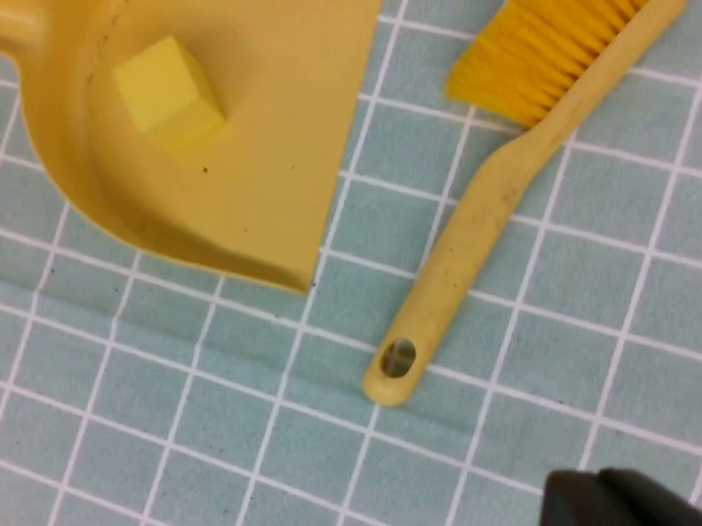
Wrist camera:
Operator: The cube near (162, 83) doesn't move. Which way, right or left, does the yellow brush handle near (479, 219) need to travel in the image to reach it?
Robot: Left
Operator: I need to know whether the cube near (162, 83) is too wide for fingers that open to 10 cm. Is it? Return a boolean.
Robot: False
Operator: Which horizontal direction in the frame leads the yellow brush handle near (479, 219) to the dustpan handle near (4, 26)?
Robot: Left
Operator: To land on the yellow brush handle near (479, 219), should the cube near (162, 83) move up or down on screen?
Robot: Down
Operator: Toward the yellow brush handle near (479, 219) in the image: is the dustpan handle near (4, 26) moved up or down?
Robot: Down
